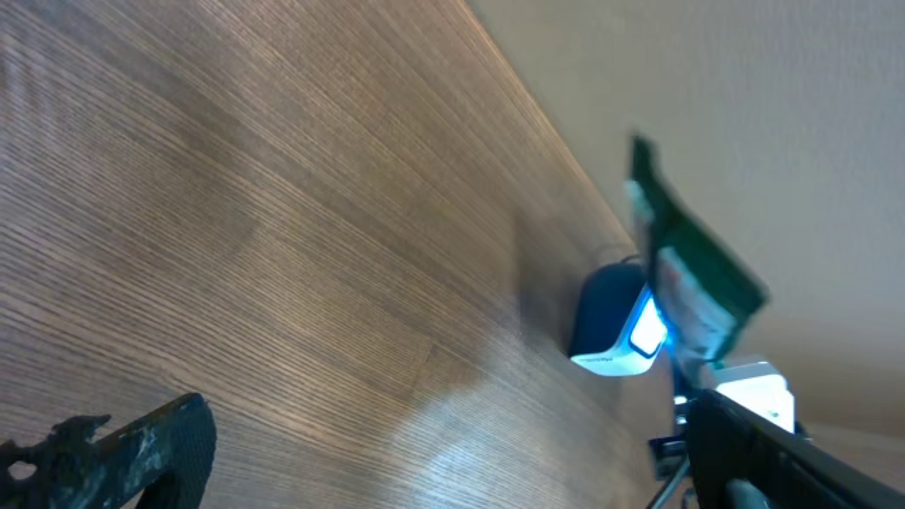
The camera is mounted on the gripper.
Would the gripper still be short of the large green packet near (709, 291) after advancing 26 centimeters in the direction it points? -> no
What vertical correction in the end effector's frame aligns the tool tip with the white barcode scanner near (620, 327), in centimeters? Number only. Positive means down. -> 19.6
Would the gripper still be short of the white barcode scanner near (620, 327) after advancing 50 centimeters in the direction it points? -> no
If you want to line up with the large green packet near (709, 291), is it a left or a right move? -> right
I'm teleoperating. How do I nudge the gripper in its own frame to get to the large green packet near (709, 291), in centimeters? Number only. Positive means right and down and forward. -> 14.8, 6.2, 15.7
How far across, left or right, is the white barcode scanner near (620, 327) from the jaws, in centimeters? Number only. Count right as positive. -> 16.8
